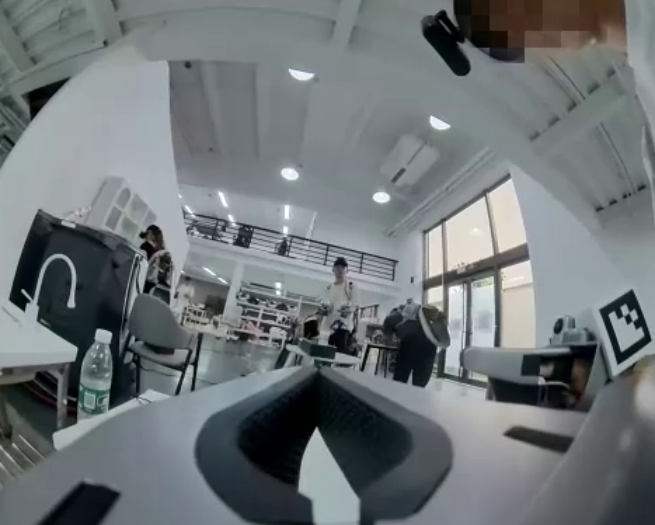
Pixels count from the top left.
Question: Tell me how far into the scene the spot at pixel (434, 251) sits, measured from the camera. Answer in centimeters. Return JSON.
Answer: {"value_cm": 584.9}

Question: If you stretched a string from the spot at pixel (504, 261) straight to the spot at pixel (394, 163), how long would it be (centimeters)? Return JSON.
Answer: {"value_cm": 332.3}

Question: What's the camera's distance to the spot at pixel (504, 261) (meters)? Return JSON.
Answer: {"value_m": 3.580}

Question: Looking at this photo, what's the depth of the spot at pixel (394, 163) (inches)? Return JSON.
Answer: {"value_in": 193.1}

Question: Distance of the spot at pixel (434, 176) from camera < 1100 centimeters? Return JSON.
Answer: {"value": true}

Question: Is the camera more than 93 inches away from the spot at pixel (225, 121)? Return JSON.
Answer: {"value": true}

